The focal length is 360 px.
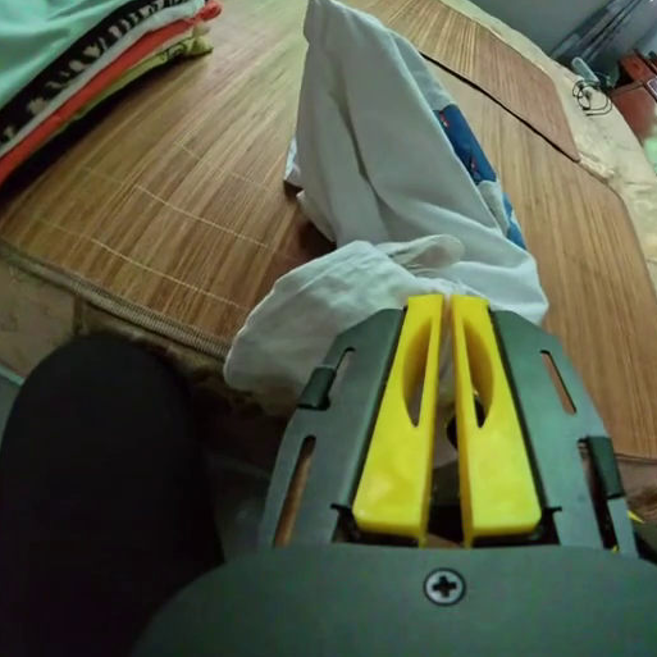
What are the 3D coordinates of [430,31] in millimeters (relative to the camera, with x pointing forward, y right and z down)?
(1171, 336, -1262)

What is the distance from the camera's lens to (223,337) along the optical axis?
479 mm

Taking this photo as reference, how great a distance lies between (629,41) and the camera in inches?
77.80

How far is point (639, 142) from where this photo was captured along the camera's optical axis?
1474 mm

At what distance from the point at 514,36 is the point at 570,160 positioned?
1382 mm

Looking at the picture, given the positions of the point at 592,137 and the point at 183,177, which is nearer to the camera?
the point at 183,177

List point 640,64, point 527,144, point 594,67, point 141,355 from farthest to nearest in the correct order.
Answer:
point 594,67
point 640,64
point 527,144
point 141,355

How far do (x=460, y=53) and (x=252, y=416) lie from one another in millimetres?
1555

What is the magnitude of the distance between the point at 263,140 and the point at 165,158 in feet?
0.618

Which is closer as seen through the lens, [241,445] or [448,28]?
[241,445]

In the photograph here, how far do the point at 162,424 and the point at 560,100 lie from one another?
225.9 centimetres

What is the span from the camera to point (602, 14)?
1.906 meters

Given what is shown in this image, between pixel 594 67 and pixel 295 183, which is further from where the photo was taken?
pixel 594 67

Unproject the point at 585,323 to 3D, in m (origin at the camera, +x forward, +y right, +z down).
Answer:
(0.722, 0.619, -0.005)

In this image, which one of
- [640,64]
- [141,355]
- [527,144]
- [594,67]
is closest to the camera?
[141,355]

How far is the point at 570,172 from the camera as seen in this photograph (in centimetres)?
108.0

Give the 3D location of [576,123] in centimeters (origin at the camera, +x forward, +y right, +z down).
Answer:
(138.3, 123.9, -110.7)

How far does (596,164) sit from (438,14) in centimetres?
111.6

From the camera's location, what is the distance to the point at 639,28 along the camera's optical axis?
1816 mm

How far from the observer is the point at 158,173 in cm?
53.7

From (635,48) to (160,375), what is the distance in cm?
451.6

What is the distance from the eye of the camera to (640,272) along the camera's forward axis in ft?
3.147

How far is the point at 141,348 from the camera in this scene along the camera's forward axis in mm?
450
